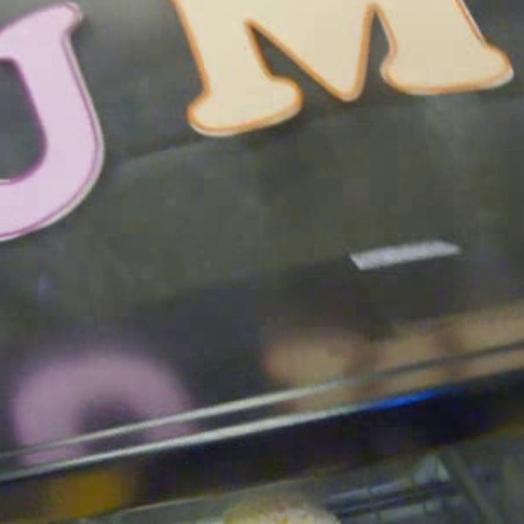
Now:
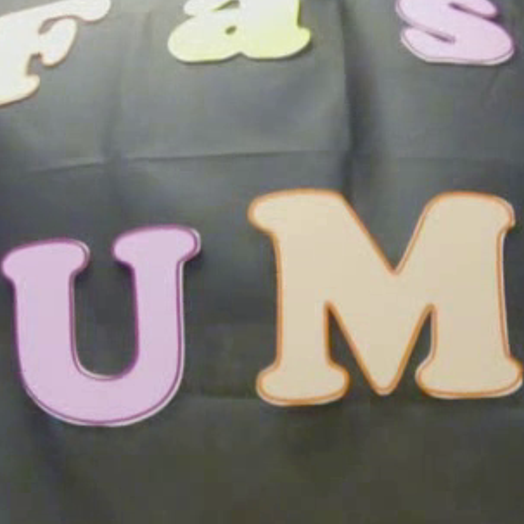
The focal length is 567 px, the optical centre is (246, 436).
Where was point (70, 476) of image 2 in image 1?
[23, 303]
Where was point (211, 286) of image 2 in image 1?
[108, 48]
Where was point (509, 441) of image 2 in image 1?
[518, 135]
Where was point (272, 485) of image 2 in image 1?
[251, 241]
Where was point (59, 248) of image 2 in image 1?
out of view
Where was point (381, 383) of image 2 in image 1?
[341, 87]
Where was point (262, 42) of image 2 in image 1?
out of view
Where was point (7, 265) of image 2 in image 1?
out of view
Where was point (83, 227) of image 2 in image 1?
out of view
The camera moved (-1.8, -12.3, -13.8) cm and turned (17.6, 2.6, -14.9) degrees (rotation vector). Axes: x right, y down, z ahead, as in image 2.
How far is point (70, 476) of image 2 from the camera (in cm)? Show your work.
In image 1: (23, 303)
Lens distortion: too large to triangulate
Depth by eye ≈ 78.8 cm
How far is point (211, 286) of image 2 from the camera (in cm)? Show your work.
In image 1: (108, 48)
Lens distortion: too large to triangulate
Depth by eye ≈ 72.0 cm
